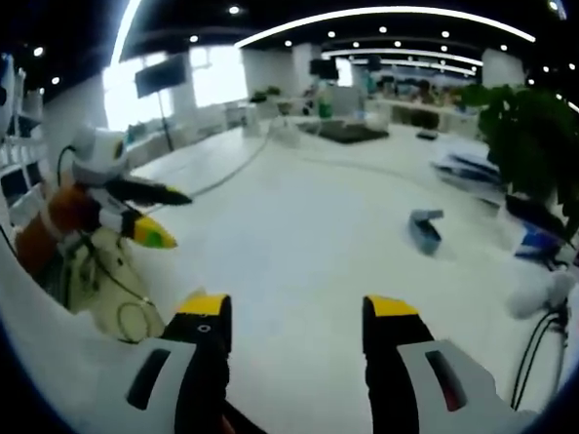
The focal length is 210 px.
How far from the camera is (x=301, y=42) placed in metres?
4.260

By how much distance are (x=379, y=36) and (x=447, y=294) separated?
575.4 cm

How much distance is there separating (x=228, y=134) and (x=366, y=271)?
1.051 m

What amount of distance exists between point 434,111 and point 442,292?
3.186 meters

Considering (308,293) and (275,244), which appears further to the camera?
(275,244)

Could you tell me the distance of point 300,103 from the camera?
3.729 m

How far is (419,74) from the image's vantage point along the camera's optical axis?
11.616ft

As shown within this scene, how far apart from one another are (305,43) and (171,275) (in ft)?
20.672

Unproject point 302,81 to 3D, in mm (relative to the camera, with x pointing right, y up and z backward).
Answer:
(360, 3853, -4991)

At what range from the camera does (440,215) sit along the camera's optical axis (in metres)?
0.205

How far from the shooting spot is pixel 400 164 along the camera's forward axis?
18.37 inches

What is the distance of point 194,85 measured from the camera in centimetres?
345.4

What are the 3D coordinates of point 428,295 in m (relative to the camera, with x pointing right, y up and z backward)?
(0.150, -0.089, -0.177)

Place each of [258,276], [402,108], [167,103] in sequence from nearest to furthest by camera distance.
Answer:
[258,276]
[402,108]
[167,103]

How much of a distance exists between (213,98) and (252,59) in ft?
5.243

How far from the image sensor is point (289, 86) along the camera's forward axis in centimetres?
507.2

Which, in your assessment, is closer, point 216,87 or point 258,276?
point 258,276

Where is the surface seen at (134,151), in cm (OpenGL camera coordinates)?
(-174.1, 69.0, -174.0)

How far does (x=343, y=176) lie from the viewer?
439 millimetres

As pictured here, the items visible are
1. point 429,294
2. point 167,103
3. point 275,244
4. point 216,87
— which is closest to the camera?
point 429,294

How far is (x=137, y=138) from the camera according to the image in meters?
2.459

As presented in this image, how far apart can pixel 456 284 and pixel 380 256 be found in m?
0.109

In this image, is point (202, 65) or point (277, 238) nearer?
point (277, 238)
